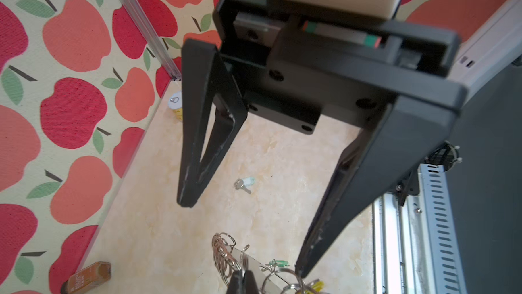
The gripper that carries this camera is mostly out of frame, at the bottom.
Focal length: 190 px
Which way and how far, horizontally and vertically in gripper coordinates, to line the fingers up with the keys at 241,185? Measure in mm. It's 4 mm to the right and 177 mm down in the gripper's frame.
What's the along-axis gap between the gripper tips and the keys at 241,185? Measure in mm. 380 mm more.
